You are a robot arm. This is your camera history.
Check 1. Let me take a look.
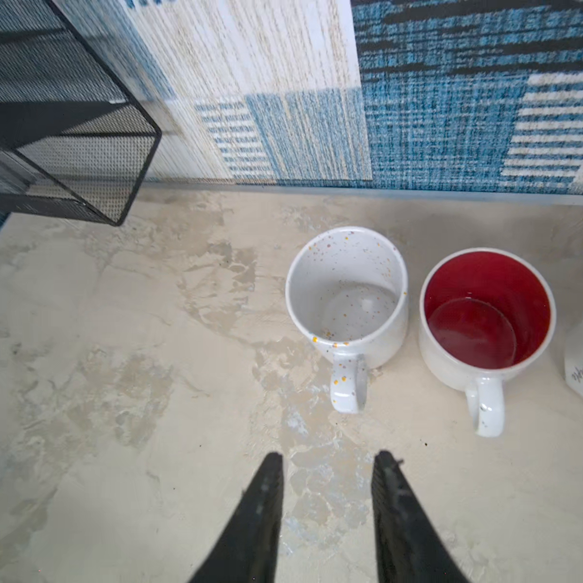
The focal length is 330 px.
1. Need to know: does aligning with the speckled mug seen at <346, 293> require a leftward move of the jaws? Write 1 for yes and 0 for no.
0
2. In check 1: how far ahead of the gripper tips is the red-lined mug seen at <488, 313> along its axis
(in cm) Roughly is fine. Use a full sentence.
The forward distance from the fingertips along the tool axis to the red-lined mug seen at <488, 313> is 18 cm.
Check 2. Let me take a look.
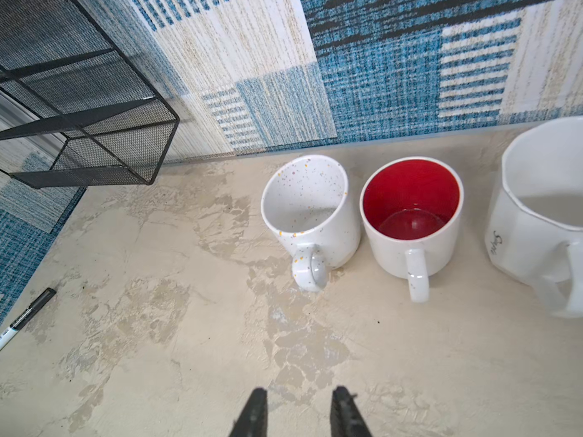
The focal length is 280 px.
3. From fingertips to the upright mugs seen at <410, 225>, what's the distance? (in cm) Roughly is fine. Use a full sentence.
The straight-line distance between the gripper tips and the upright mugs seen at <410, 225> is 26 cm.
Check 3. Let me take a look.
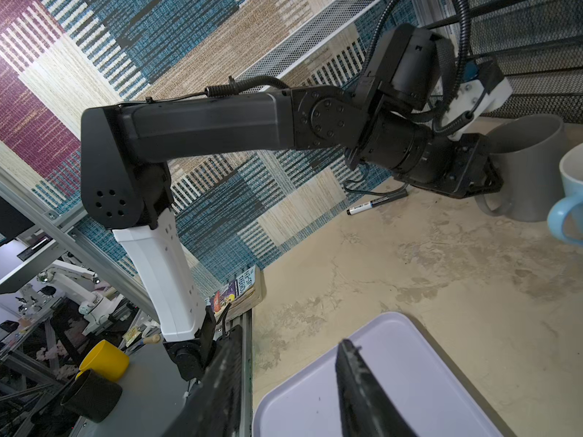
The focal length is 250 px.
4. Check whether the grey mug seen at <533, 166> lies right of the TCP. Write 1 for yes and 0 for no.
1
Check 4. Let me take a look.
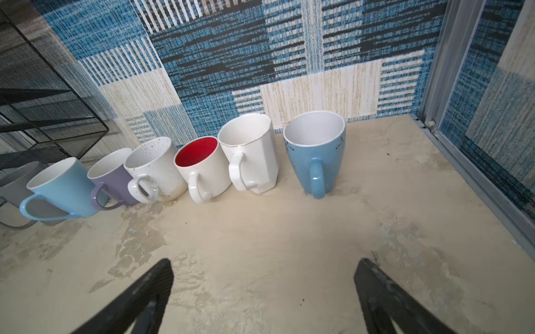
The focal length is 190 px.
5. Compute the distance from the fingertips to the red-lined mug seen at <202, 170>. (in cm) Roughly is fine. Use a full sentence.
Measured at the fingertips, my distance to the red-lined mug seen at <202, 170> is 24 cm.
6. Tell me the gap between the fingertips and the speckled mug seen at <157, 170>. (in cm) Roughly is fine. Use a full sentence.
From the fingertips, the distance to the speckled mug seen at <157, 170> comes to 30 cm.
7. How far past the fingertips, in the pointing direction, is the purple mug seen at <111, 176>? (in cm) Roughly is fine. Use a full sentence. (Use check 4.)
For the fingertips to be even with the purple mug seen at <111, 176>, the arm must advance 24 cm.
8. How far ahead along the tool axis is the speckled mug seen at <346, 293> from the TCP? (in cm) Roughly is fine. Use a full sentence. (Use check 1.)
Projected onto the approach axis, the distance from the fingertips to the speckled mug seen at <346, 293> comes to 23 cm.
